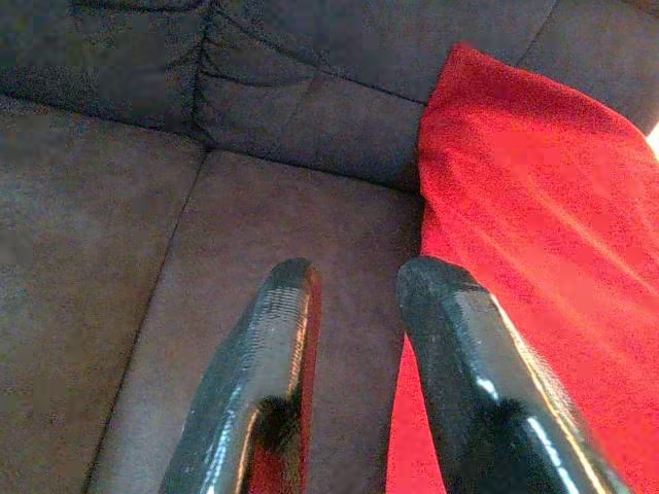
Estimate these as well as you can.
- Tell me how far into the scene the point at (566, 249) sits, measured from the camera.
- Around 37.2 centimetres.
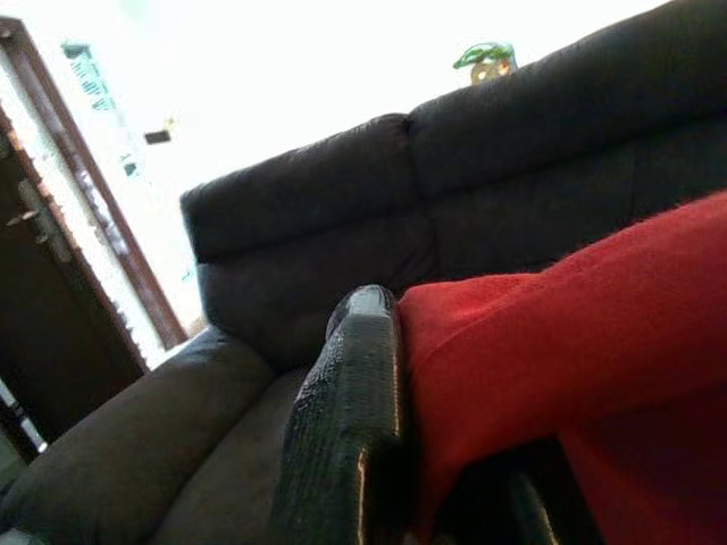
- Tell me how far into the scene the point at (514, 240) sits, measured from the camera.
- Around 89.2 centimetres.
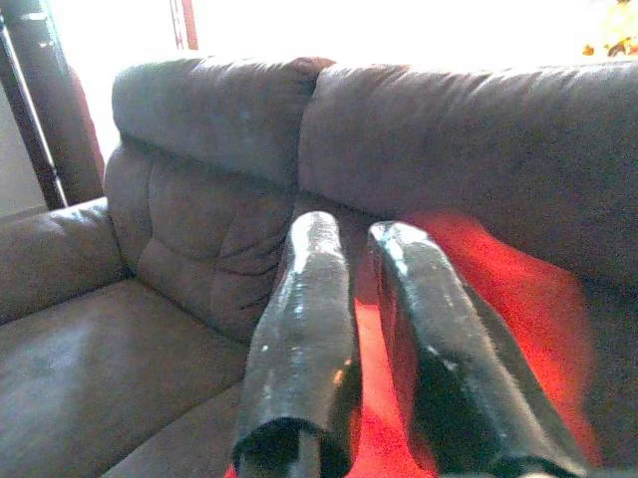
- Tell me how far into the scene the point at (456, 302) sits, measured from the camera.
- Around 6.2 centimetres.
